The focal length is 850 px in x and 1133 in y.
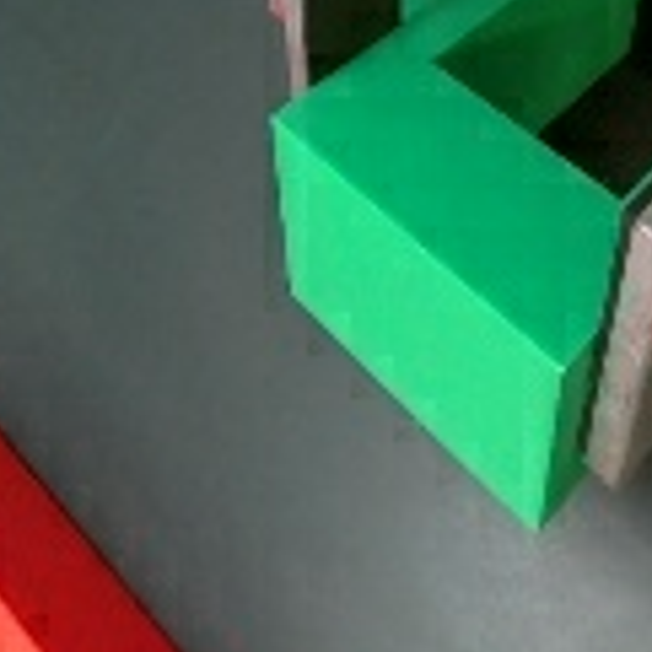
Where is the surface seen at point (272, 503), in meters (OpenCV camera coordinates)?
(-0.016, 0.040, 0.255)

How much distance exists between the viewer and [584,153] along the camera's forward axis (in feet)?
0.722

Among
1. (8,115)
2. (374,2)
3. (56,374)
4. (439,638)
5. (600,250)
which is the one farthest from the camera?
(8,115)

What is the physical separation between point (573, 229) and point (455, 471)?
10.2 centimetres

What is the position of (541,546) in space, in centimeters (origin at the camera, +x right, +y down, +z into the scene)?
(5.7, 4.4, 21.5)

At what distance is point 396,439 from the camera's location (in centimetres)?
24.0

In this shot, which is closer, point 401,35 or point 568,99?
point 401,35

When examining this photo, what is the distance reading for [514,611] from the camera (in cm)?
21.6

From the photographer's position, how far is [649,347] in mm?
115

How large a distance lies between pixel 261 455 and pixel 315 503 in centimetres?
2.2

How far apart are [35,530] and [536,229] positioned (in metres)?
0.189

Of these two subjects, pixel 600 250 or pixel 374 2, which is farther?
pixel 374 2

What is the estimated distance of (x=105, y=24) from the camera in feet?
1.037

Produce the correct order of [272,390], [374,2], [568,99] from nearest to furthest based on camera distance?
[374,2] < [568,99] < [272,390]

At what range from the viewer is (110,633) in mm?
246

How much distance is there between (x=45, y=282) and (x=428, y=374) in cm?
20.0

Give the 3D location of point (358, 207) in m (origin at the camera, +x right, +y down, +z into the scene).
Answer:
(0.006, -0.015, 0.147)

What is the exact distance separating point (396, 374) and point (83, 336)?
0.559 ft

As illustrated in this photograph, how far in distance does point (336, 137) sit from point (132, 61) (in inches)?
6.85

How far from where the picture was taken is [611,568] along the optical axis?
0.206 metres

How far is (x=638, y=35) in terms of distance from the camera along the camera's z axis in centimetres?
21.2

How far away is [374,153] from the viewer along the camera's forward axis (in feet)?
0.495

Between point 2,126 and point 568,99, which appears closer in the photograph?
point 568,99
